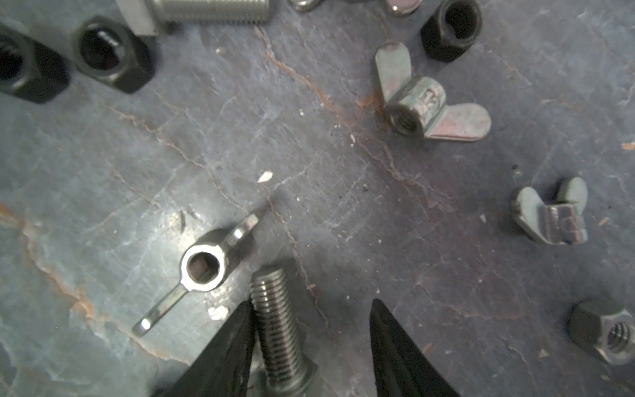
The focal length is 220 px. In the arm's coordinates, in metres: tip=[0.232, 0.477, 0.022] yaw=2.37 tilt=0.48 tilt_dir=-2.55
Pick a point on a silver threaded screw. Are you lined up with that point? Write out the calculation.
Silver threaded screw: at (274, 306)
Spot straight below the gripper: (307, 307)
Offset right in the picture ≈ -0.014 m
Offset up in the picture ≈ 0.009 m
Picture right, in the arm's axes = (cos(yaw), sin(yaw)) = (cos(2.37), sin(2.37)) = (-0.717, 0.697)
Picture up, in the arm's axes = (-sin(yaw), cos(yaw)) = (-0.697, -0.717)
Move = offset right × picture right + offset up × picture up = -0.014 × (-0.717, 0.697) + 0.009 × (-0.697, -0.717) = (0.004, -0.016) m
Goal = tip + move = (0.232, 0.477) + (0.004, -0.016) = (0.236, 0.461) m
Length of the move = √(0.004² + (-0.016)²) = 0.016 m
Lined up (within 0.02 m)? 0.016 < 0.02, so yes
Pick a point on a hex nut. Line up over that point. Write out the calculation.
Hex nut: at (111, 54)
Spot straight below the gripper: (307, 307)
Offset right in the picture ≈ -0.079 m
Offset up in the picture ≈ 0.101 m
Picture right, in the arm's axes = (cos(yaw), sin(yaw)) = (cos(2.37), sin(2.37)) = (-0.717, 0.697)
Picture up, in the arm's axes = (-sin(yaw), cos(yaw)) = (-0.697, -0.717)
Move = offset right × picture right + offset up × picture up = -0.079 × (-0.717, 0.697) + 0.101 × (-0.697, -0.717) = (-0.014, -0.127) m
Goal = tip + move = (0.232, 0.477) + (-0.014, -0.127) = (0.218, 0.350) m
Length of the move = √((-0.014)² + (-0.127)²) = 0.128 m
Lined up before moving (within 0.02 m)? 0.128 ≥ 0.02, so no
